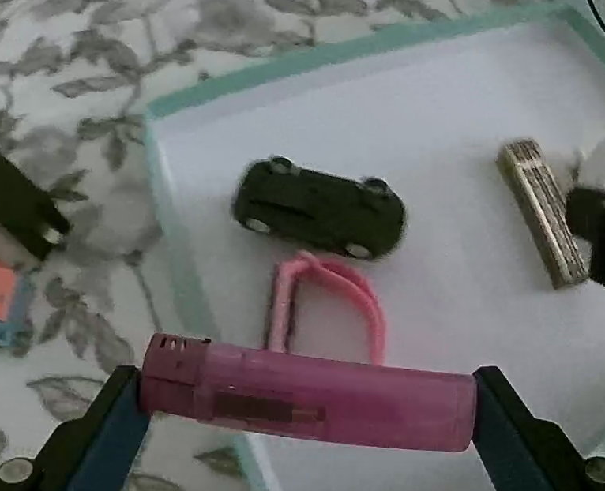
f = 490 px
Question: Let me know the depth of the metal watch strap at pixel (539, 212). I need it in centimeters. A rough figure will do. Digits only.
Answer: 21

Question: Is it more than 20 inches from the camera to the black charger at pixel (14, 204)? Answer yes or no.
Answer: No

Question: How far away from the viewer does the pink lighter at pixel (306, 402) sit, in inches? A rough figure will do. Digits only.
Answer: 4

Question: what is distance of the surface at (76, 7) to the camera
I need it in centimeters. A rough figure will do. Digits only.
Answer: 32

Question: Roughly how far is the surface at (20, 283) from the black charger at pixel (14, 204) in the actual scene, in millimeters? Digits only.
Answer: 38

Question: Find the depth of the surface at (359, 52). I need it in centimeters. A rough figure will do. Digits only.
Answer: 26

